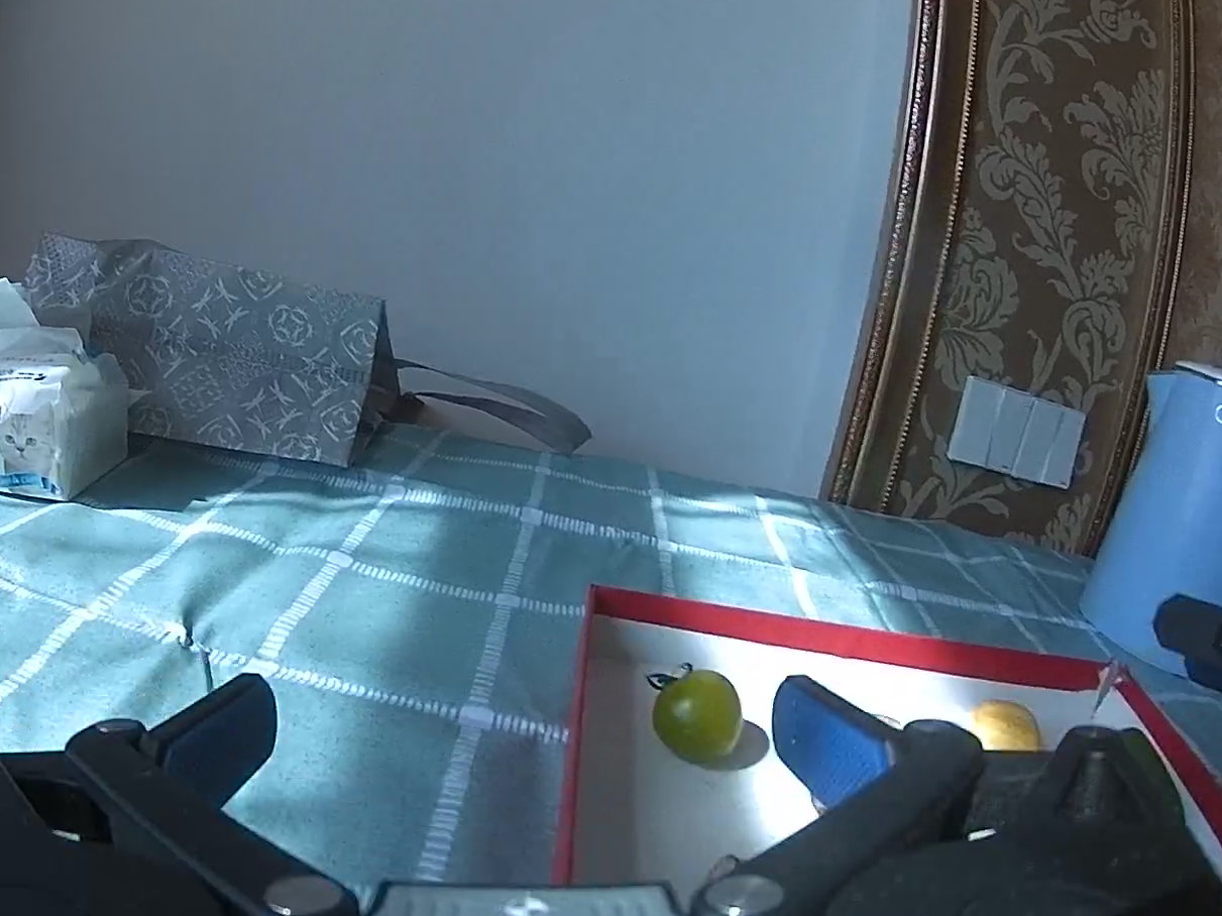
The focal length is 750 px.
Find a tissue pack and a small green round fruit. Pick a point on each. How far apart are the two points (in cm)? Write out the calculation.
Tissue pack: at (3, 423), depth ≈ 35.0 cm
Small green round fruit: at (696, 713), depth ≈ 26.4 cm
Offset across the image ≈ 37.8 cm
Depth offset = 35.0 - 26.4 = 8.6 cm
Straight-line distance = √(offset across the image² + depth offset²) = √(37.8² + 8.6²) = 38.8 cm
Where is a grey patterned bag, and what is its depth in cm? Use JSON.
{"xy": [235, 360], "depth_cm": 48.3}
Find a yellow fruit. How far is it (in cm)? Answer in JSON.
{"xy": [1004, 725], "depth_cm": 27.6}
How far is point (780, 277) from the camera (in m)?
0.70
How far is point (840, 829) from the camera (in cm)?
6.8
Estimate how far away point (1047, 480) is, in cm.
67.9
